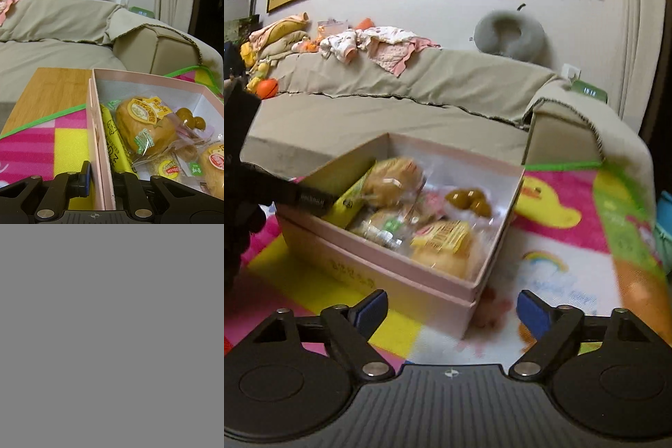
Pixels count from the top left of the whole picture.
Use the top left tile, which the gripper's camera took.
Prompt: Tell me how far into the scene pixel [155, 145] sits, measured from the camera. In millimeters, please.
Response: In camera coordinates, pixel [155, 145] has a depth of 146 millimeters.

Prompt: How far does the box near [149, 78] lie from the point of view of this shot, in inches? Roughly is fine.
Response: The box near [149, 78] lies at roughly 9 inches from the camera.

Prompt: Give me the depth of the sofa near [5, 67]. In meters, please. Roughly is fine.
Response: The estimated depth of the sofa near [5, 67] from the camera is 0.49 meters.

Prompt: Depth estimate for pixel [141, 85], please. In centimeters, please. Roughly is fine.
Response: The estimated depth of pixel [141, 85] from the camera is 23 centimeters.

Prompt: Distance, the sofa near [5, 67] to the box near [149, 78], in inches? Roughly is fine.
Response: A string stretched from the sofa near [5, 67] to the box near [149, 78] would measure 20 inches.

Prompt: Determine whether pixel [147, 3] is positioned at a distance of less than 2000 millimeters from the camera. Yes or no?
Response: yes

